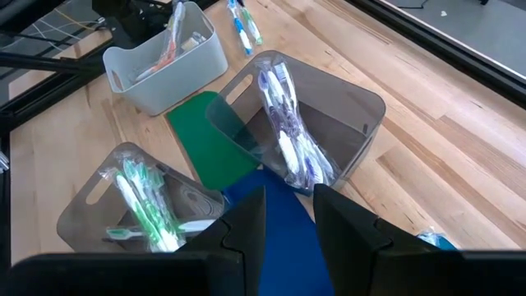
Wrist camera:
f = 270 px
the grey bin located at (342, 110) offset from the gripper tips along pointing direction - 27 cm
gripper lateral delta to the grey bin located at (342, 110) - Right 9 cm
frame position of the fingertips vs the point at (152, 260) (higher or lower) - Higher
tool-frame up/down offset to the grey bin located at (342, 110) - Down 3 cm
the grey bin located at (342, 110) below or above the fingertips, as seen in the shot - Above
